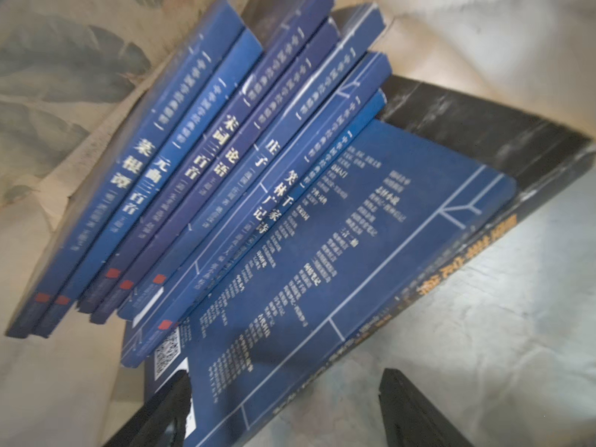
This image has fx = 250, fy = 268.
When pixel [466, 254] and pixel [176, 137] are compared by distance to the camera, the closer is pixel [466, 254].
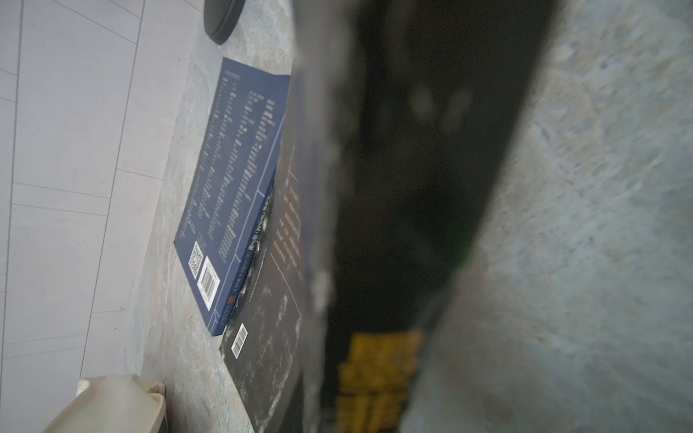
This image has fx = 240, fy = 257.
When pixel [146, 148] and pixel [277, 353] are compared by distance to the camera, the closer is pixel [277, 353].
